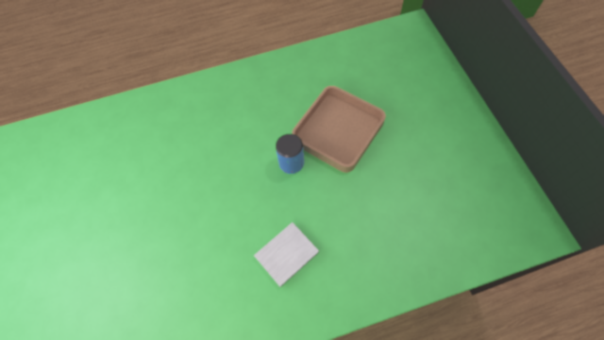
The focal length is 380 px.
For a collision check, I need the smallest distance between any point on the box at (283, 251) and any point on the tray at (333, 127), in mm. approx. 206 mm
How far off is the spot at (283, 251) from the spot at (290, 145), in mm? approx. 277 mm
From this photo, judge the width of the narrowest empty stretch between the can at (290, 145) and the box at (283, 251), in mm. approx. 149 mm
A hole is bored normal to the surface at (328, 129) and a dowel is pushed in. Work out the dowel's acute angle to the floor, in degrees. approx. 90°
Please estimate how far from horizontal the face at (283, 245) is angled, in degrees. approx. 0°
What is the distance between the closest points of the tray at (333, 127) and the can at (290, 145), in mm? approx. 18 mm
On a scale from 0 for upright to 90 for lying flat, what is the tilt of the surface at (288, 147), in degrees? approx. 90°
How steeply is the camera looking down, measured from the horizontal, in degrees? approx. 64°
